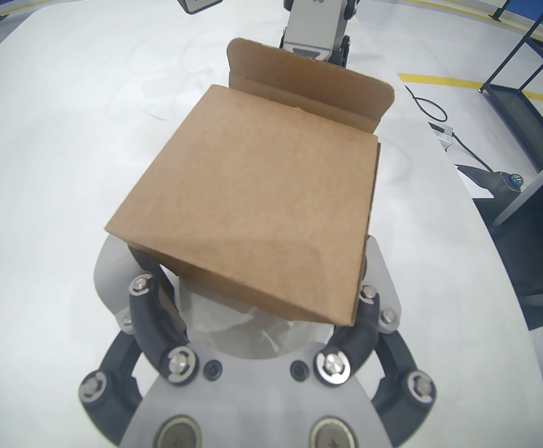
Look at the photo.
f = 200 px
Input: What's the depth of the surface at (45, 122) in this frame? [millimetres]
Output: 181 millimetres
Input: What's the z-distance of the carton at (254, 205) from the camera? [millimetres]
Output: 83 millimetres
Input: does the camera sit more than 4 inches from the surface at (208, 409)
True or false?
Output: False
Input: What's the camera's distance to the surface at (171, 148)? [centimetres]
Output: 9.3 centimetres
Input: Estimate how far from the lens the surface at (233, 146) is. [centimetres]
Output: 9.4 centimetres
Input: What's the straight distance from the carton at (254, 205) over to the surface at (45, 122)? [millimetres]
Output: 249 millimetres
